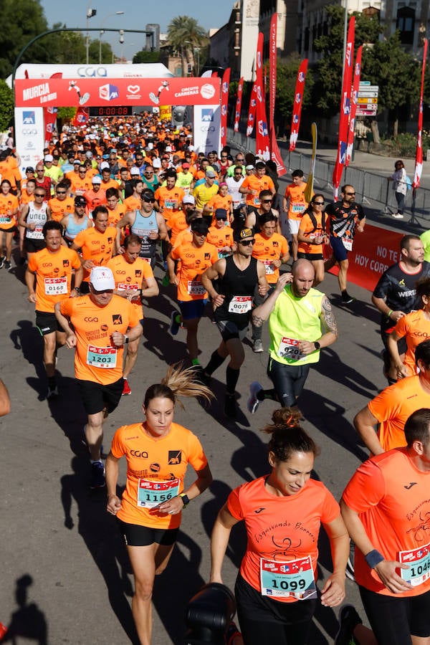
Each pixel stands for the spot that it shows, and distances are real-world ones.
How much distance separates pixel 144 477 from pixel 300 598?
1203 millimetres

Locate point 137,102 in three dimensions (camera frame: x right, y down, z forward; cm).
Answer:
(-283, -803, 2680)

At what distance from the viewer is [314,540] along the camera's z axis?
3590mm

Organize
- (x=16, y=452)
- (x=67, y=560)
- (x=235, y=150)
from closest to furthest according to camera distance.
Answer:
(x=67, y=560) < (x=16, y=452) < (x=235, y=150)

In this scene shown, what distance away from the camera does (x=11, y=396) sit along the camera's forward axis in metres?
8.65

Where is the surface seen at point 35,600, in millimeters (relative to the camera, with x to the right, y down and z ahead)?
(-1190, 1845, 4875)

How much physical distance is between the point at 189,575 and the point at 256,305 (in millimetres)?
3396

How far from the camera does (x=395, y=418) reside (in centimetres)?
438

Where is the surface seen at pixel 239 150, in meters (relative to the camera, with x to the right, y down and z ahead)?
(1.46, -10.47, 44.69)

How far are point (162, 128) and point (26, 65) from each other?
13990mm

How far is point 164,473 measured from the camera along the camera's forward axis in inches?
172

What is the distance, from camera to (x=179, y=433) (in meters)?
4.42

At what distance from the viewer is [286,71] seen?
58719 mm

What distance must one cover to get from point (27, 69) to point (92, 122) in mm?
27891

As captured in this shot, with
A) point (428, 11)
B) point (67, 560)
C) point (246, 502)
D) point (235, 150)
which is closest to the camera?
point (246, 502)

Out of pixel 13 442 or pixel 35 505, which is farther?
pixel 13 442

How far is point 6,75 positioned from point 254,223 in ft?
195

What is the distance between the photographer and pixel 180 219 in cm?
1309

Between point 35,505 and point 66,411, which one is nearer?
point 35,505

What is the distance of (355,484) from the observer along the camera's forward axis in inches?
142

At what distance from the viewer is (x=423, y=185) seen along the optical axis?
106 feet

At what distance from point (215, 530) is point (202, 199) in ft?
42.3

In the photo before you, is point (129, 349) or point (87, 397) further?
point (129, 349)
